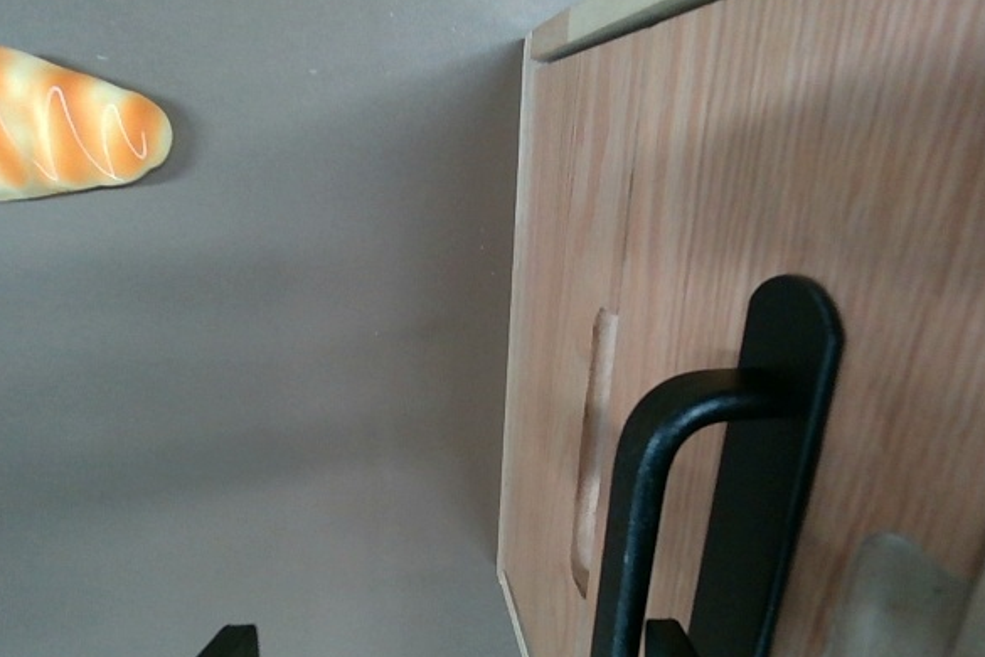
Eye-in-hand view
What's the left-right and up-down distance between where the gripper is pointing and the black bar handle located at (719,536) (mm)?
68 mm right; 16 mm up
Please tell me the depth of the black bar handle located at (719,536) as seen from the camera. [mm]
163 mm
